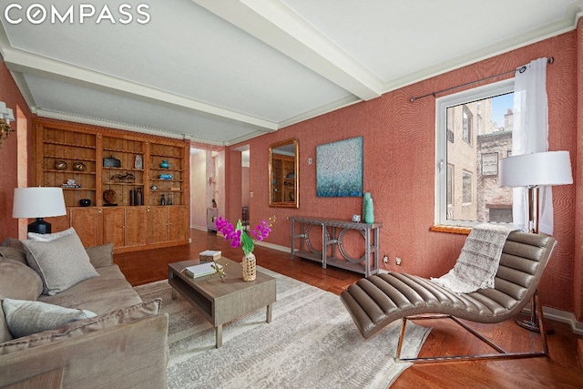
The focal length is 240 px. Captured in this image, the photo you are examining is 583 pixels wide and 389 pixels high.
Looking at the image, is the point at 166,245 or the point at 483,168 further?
the point at 166,245

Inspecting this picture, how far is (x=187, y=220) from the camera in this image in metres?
5.60

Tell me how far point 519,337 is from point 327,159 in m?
2.97

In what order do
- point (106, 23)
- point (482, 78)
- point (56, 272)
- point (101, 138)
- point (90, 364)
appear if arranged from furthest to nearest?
point (101, 138)
point (482, 78)
point (106, 23)
point (56, 272)
point (90, 364)

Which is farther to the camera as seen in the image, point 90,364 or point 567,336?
point 567,336

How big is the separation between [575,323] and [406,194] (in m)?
1.74

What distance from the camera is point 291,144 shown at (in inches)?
185

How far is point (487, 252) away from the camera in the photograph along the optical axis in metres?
2.07

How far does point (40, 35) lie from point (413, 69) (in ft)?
12.4

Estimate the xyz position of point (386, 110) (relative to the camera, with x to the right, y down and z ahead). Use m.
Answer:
(1.29, -1.13, 3.28)

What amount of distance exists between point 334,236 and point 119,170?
4.59m

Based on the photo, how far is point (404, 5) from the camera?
1907mm

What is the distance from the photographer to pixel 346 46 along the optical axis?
8.04ft

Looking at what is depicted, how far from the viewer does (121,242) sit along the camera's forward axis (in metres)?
4.71

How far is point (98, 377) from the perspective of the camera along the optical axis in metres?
0.78

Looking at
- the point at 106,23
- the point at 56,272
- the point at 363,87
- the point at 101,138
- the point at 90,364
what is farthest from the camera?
the point at 101,138

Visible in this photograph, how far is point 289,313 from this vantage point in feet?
7.38

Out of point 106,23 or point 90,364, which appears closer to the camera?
point 90,364

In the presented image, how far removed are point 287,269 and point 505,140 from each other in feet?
10.0

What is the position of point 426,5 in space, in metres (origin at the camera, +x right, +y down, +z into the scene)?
(1.07, -1.49, 1.92)

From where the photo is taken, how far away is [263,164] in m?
5.39

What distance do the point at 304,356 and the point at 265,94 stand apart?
126 inches

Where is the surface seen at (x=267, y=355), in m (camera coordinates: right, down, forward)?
(-0.17, 1.11, 1.67)
